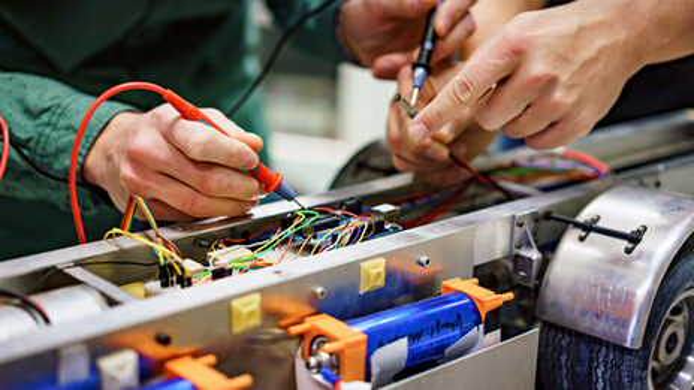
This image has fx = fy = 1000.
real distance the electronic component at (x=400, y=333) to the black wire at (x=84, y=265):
24 centimeters.
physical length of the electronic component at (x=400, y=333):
15 centimeters.
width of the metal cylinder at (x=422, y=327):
4 centimeters.
